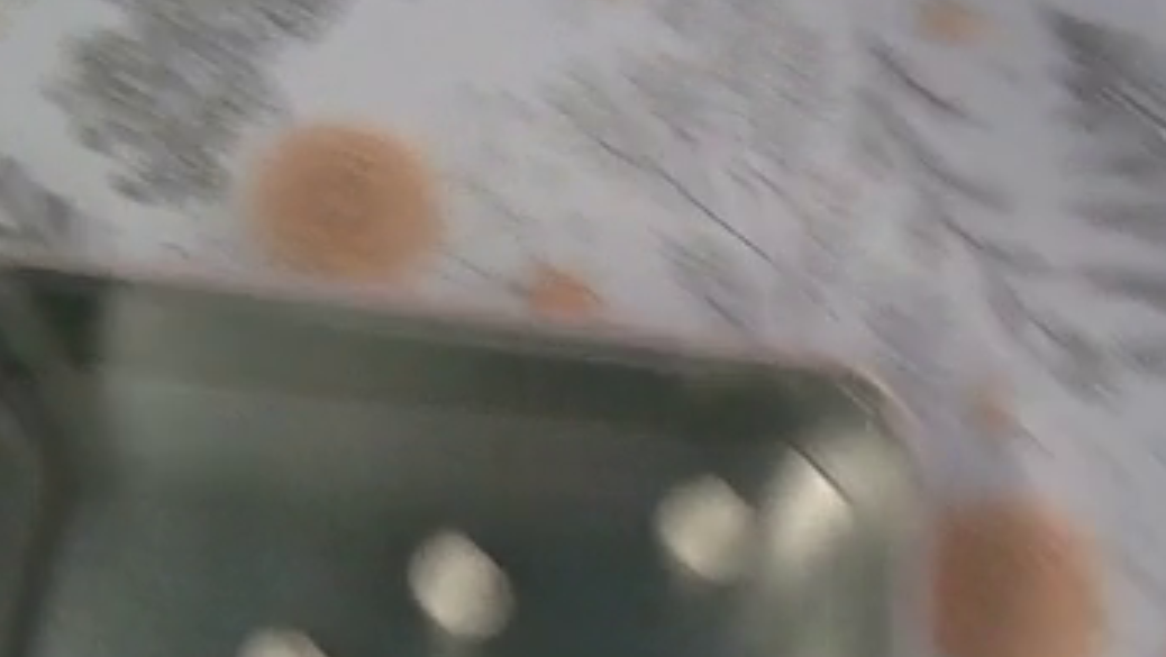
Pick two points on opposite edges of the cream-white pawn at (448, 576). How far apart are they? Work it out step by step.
Physical span ≈ 2.4 cm
Edge pixels: (419, 547), (500, 628)
Apparent span = √((500 − 419)² + (628 − 547)²) = 115 px
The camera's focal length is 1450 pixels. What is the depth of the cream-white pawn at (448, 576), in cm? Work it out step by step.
Depth = focal length × physical span ÷ apparent span = 1450 × 2.4 ÷ 115 = 30.3 cm
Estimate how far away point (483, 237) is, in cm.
32.9
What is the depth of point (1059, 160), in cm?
37.3
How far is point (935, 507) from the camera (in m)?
0.330
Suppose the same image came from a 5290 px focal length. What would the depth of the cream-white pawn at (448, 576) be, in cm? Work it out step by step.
Depth = focal length × physical span ÷ apparent span = 5290 × 2.4 ÷ 115 = 110.4 cm
